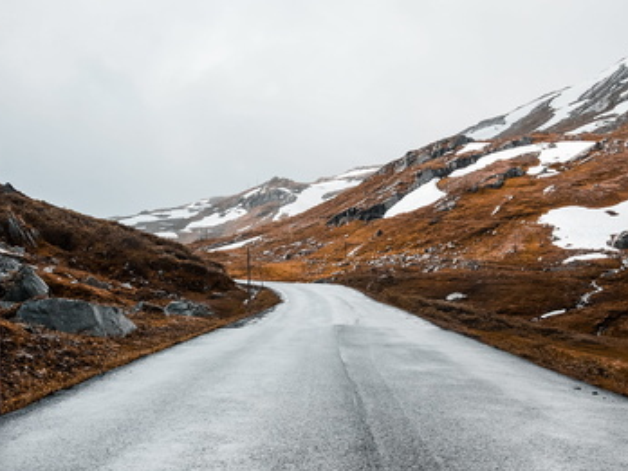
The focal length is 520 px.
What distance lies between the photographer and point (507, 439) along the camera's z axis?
33.3 ft

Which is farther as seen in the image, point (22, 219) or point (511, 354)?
point (22, 219)

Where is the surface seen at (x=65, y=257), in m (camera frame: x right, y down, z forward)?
(-24.30, 2.28, 51.02)

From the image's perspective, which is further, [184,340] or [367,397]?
[184,340]

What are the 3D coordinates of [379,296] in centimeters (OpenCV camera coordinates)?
(912, 870, 7174)

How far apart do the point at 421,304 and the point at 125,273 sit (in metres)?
31.7

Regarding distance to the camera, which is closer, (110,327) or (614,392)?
(614,392)

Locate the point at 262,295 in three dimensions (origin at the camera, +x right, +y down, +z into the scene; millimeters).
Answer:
(-6824, 8123, 68999)

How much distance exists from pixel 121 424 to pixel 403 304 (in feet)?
165

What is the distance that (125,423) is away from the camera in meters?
11.1

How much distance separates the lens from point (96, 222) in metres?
63.5

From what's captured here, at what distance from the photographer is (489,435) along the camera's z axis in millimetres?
10383

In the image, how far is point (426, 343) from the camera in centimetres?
2732

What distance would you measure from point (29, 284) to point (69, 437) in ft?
73.8

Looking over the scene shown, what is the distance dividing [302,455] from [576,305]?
72.0 metres

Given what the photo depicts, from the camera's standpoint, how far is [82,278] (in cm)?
4353

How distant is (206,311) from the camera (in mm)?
45655

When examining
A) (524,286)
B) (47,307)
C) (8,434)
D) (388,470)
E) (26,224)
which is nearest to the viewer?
(388,470)

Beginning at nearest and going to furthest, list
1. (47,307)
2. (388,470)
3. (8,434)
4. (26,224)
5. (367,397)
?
(388,470) < (8,434) < (367,397) < (47,307) < (26,224)

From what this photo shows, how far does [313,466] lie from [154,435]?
3.55 m

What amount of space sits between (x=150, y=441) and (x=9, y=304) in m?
21.7

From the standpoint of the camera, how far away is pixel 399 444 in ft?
31.5

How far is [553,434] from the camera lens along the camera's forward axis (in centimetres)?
1074
